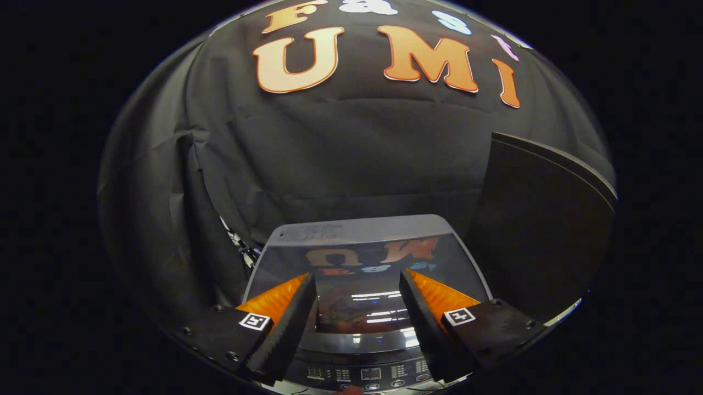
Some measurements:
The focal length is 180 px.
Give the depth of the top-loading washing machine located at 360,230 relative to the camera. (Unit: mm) Somewhere near 343mm.
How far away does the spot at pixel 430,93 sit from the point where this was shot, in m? 0.444m, roughly.
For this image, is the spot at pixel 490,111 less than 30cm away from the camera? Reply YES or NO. NO
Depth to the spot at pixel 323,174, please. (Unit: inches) 24.5in from the camera.
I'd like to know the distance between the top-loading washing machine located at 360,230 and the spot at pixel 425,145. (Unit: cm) Estimated: 42.7cm.
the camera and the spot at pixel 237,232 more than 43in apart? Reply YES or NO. NO
